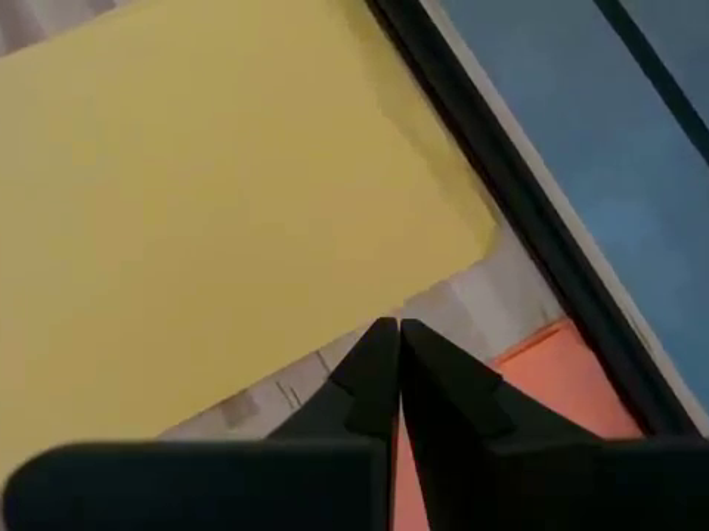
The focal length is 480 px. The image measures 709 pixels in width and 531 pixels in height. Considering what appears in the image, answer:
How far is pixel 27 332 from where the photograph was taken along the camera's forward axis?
0.248 meters

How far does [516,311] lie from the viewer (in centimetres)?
28.1

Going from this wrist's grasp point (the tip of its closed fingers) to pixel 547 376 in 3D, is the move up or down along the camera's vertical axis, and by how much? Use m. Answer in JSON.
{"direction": "down", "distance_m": 0.045}

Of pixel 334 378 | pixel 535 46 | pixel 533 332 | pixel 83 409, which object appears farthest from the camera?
pixel 535 46

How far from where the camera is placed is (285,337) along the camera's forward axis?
0.864 feet

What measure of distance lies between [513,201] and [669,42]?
76.7cm

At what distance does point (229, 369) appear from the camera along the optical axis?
257mm

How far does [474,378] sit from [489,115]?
25.1 cm

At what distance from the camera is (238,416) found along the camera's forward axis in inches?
10.11

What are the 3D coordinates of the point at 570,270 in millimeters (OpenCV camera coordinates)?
(128, 3, 282)

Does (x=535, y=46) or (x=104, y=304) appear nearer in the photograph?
(x=104, y=304)

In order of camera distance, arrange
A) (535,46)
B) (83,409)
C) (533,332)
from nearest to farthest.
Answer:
(83,409)
(533,332)
(535,46)

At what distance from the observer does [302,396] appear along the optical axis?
263mm

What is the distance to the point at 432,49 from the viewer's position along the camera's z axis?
0.970ft

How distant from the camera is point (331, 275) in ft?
0.892

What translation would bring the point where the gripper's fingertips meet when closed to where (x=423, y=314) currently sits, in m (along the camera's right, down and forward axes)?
(0.028, 0.009, 0.165)

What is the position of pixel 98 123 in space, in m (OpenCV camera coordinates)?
(-0.146, -0.081, 0.271)

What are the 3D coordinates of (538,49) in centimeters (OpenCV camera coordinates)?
(27.9, -32.8, 72.1)

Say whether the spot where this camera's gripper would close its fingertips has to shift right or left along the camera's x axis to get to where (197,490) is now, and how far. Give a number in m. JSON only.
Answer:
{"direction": "left", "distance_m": 0.022}

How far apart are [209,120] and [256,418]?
172mm

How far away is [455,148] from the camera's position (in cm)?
29.2

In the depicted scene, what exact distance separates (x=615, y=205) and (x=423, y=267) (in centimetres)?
55.1

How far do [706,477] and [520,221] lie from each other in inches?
10.42

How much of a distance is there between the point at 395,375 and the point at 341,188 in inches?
8.42

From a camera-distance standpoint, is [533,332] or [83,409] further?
[533,332]

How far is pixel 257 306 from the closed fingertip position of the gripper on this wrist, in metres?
0.168

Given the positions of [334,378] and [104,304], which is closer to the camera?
[334,378]
